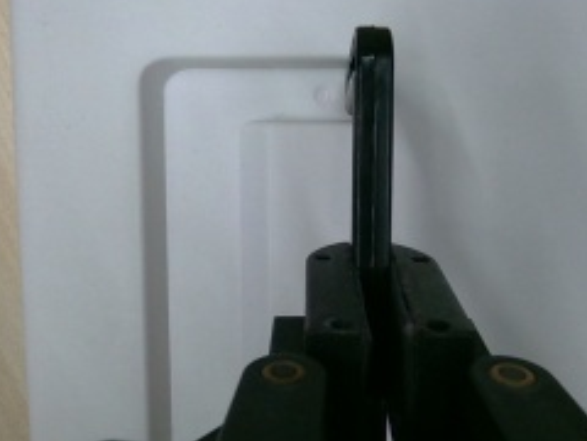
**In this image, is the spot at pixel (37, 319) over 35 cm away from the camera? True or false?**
False

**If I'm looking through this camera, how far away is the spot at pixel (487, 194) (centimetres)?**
Approximately 16.3 cm

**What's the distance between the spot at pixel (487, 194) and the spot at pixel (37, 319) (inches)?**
Approximately 5.7 in

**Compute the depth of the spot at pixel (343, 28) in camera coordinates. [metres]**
Approximately 0.161 m

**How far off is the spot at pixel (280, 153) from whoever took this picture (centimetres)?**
Approximately 16.1 cm

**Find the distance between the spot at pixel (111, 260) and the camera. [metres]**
Approximately 0.166 m

